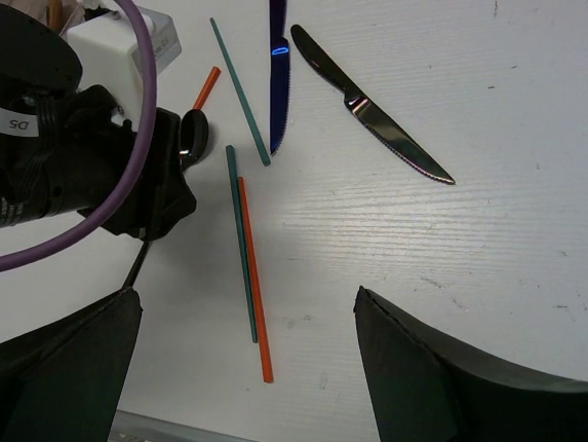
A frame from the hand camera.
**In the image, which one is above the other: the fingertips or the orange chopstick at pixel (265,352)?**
the fingertips

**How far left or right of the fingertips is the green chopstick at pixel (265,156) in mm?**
right 6 mm

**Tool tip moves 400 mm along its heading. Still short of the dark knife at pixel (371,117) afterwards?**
no

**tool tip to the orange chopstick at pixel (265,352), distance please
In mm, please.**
about 205 mm

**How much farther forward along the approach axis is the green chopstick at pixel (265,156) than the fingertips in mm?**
about 222 mm

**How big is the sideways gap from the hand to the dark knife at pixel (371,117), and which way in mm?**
right 96 mm

